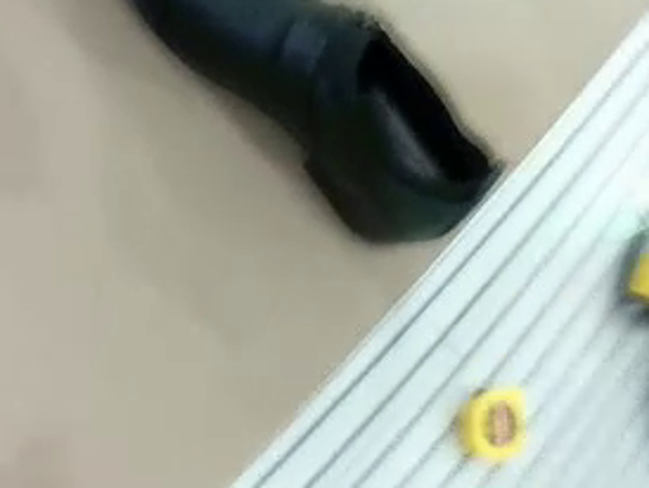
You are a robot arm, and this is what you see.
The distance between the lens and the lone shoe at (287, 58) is 43 cm.
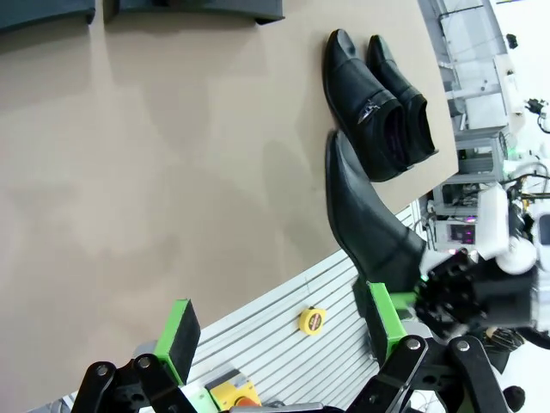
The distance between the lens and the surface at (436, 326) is 29 cm.
